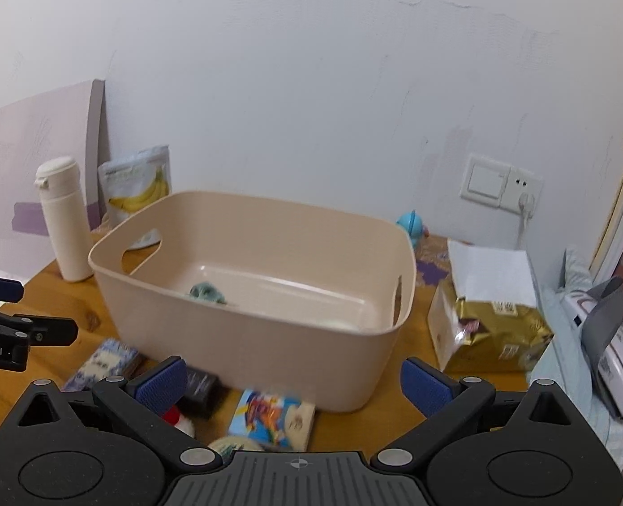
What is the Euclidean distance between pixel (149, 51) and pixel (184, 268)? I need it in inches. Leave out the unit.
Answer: 19.3
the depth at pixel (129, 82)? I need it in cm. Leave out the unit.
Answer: 58.6
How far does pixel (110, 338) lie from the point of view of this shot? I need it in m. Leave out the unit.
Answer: 0.329
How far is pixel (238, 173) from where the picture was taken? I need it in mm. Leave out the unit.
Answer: 660
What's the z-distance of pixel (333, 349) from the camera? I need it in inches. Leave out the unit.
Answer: 8.8
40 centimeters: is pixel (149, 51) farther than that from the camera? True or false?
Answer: True.
